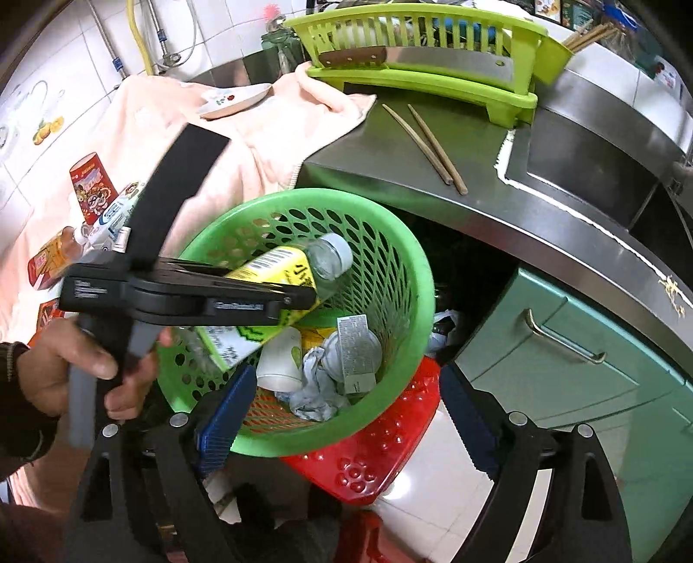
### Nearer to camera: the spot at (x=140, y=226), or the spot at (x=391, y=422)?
the spot at (x=140, y=226)

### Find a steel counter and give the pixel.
(x=433, y=173)

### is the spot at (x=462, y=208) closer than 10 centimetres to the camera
no

